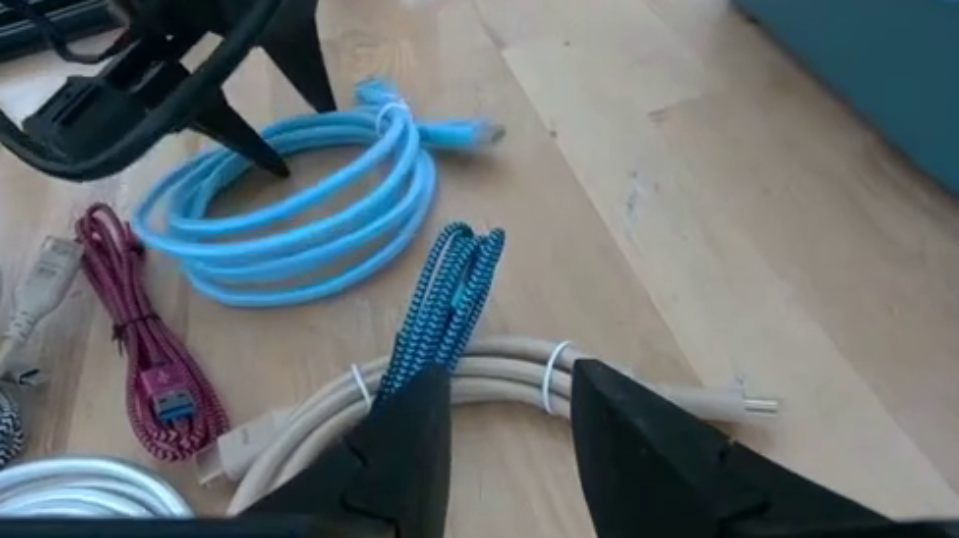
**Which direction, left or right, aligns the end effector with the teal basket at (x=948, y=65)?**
right

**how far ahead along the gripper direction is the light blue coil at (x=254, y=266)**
16.1 centimetres

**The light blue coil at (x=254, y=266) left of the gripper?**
yes

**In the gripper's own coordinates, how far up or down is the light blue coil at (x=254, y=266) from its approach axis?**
down by 3.6 centimetres

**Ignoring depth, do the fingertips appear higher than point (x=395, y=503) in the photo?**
yes

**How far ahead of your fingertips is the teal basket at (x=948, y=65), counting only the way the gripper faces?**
12.8 centimetres

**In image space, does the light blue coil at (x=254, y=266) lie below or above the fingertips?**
above

